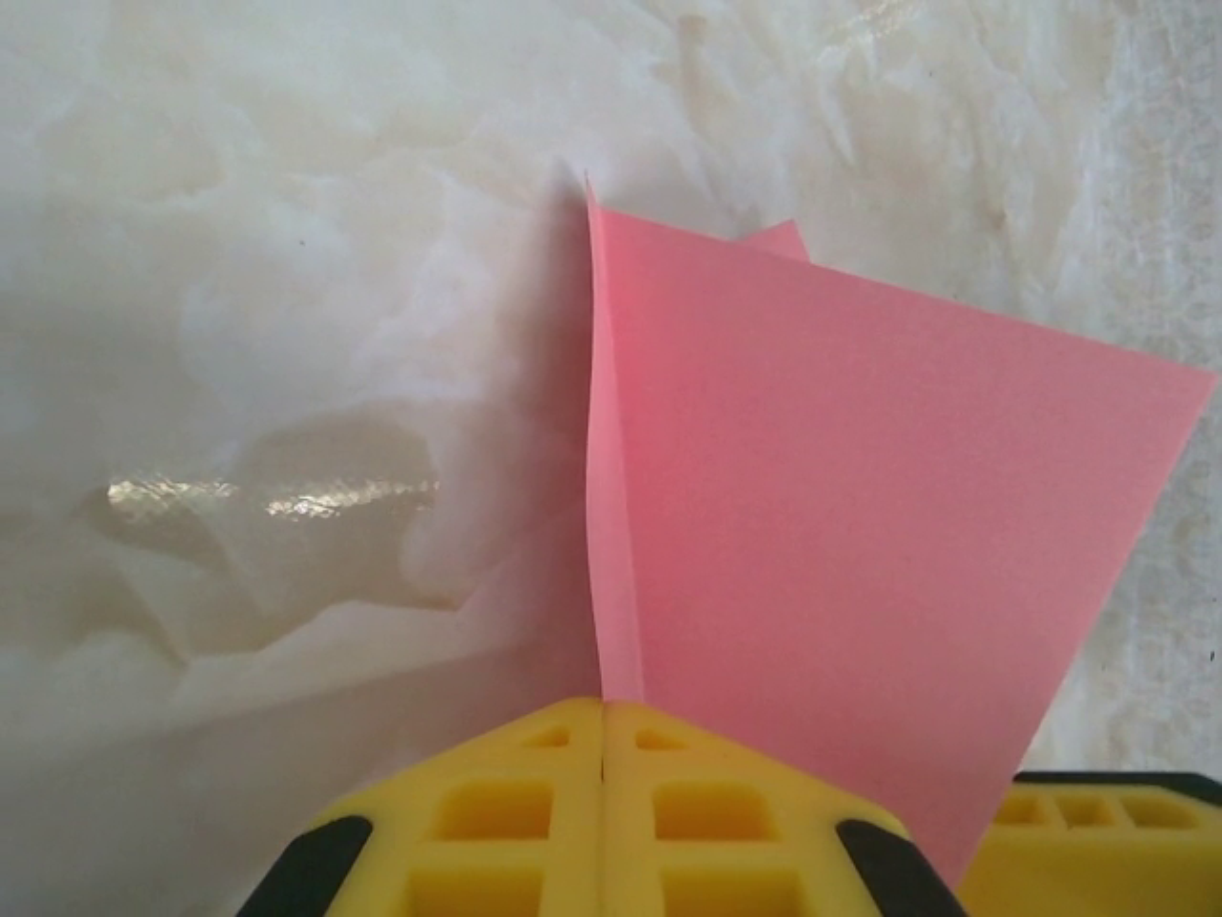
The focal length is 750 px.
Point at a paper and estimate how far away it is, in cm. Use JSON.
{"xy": [871, 497], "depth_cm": 11.3}
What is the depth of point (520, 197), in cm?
11.1
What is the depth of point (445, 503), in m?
0.103
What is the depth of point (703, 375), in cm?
11.8
